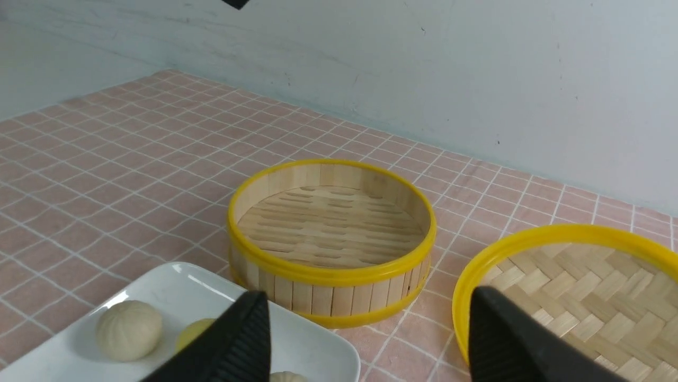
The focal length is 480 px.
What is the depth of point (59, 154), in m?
0.726
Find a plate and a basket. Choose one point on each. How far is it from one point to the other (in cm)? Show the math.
Plate: pixel (192, 295), depth ≈ 48.0 cm
Basket: pixel (330, 222), depth ≈ 57.0 cm
Gap in the image plane ≈ 15.1 cm
Depth gap = 57.0 - 48.0 = 9.0 cm
Total distance = √(gap in the image plane² + depth gap²) = √(15.1² + 9.0²) = 17.6 cm
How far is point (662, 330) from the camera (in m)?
0.417
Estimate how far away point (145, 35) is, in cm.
108.4
